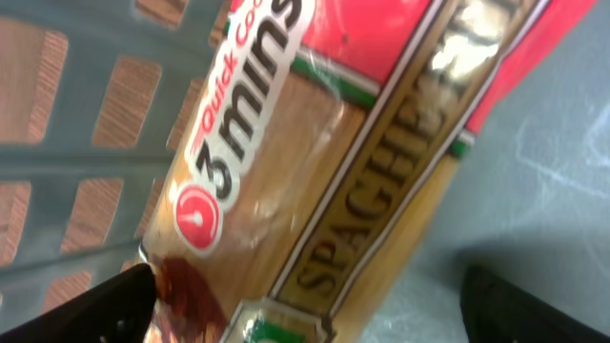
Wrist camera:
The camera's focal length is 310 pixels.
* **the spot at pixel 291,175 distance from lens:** 0.07 metres
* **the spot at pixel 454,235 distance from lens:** 0.10 metres
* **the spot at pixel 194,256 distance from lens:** 0.08 metres
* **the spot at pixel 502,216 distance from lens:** 0.09 metres
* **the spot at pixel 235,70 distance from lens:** 0.07 metres
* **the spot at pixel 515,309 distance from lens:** 0.07 metres
